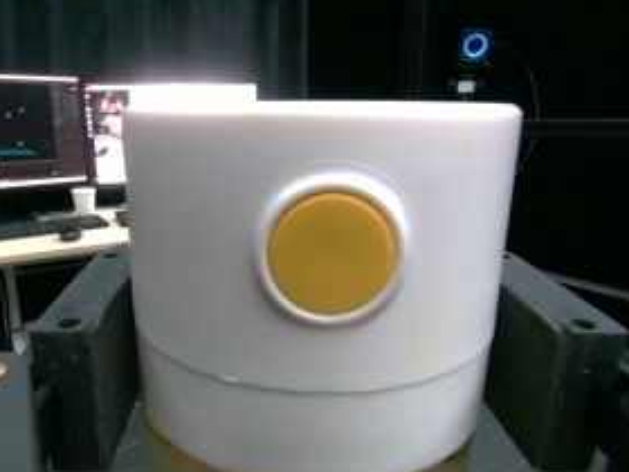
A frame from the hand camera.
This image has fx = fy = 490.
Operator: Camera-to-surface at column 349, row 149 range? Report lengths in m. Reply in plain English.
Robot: It's roughly 0.058 m from the lens.
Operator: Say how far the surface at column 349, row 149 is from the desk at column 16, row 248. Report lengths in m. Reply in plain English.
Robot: The distance is about 1.312 m.
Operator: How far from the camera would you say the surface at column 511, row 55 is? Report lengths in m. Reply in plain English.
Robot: Somewhere near 1.228 m.
